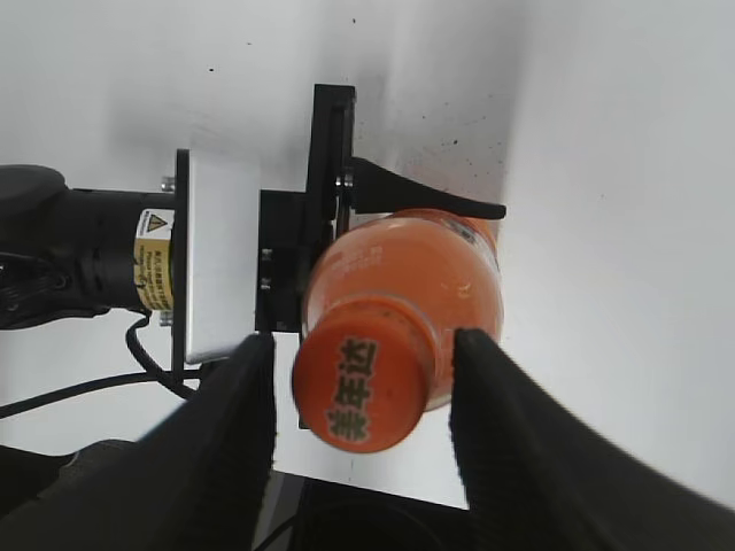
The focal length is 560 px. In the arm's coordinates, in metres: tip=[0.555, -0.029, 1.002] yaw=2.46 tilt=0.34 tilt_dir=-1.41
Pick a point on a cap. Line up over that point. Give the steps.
Cap: at (362, 383)
Going straight down, the gripper lands at: (364, 373)
Offset right in the image ≈ 0.002 m
Offset up in the image ≈ 0.003 m
Image right, in the arm's axes = (cos(yaw), sin(yaw)) = (cos(2.46), sin(2.46)) = (-0.777, 0.630)
Image up, in the arm's axes = (-sin(yaw), cos(yaw)) = (-0.630, -0.777)
Move = offset right × image right + offset up × image up = 0.002 × (-0.777, 0.630) + 0.003 × (-0.630, -0.777) = (-0.003, -0.001) m
Target = tip + move = (0.555, -0.029) + (-0.003, -0.001) = (0.552, -0.030) m
Length of the move = √((-0.003)² + (-0.001)²) = 0.003 m
Lined up to begin with (within 0.02 m)? 0.003 < 0.02, so yes
